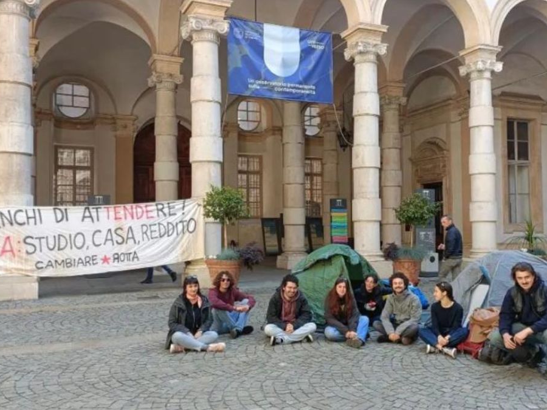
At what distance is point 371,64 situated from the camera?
1383cm

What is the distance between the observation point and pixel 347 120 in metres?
24.6

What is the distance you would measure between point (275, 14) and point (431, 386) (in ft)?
46.3

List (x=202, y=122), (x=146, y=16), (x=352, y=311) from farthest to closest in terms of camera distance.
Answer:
1. (x=146, y=16)
2. (x=202, y=122)
3. (x=352, y=311)

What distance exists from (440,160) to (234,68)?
1170 cm

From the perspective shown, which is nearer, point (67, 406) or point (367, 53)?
point (67, 406)

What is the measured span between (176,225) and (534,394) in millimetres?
8433

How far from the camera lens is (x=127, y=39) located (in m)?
20.3

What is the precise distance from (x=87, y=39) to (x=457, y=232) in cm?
1449

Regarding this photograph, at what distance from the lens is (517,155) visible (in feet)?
69.3

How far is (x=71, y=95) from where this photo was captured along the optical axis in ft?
71.1

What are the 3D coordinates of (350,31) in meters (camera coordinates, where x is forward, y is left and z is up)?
(13.87, -1.87, 4.21)

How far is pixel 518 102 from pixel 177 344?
18.0 metres

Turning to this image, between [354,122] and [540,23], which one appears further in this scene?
[540,23]

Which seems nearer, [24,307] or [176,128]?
[24,307]

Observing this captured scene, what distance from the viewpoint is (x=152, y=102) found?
22.6 metres

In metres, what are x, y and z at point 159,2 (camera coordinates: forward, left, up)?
(15.83, 3.10, 5.54)

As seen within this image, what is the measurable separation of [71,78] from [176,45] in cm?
692

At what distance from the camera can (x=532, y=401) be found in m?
5.12

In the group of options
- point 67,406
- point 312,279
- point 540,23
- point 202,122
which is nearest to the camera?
point 67,406

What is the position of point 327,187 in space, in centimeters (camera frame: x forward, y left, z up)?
(2146, -202, 64)

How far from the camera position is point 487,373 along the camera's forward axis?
6035 mm

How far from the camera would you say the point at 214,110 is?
492 inches
